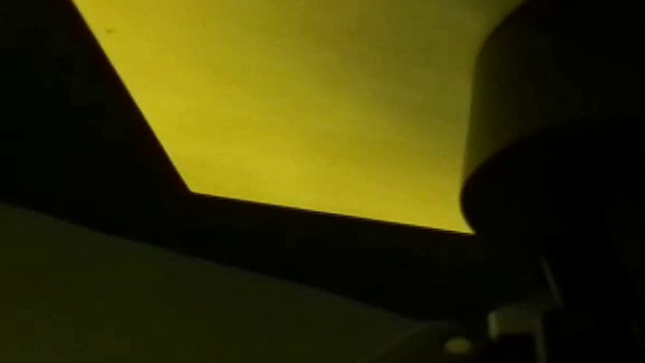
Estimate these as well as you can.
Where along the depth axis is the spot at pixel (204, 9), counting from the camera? Looks like 6.7 inches.
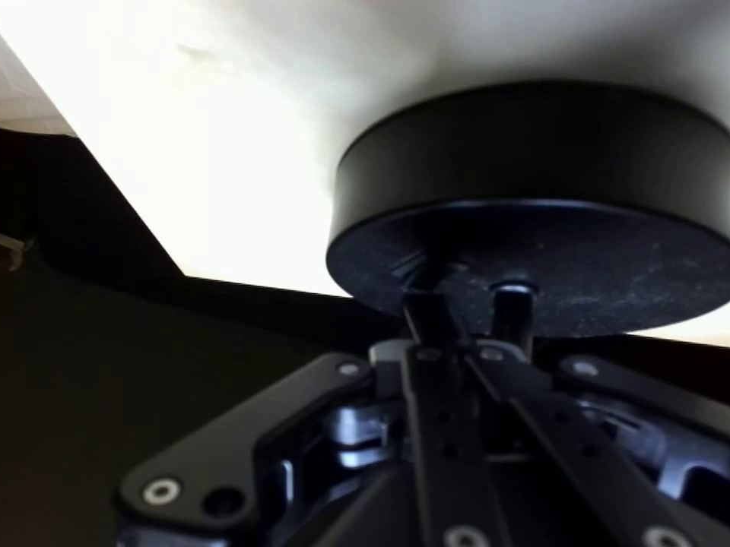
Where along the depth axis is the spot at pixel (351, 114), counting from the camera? Looks like 5.9 inches.
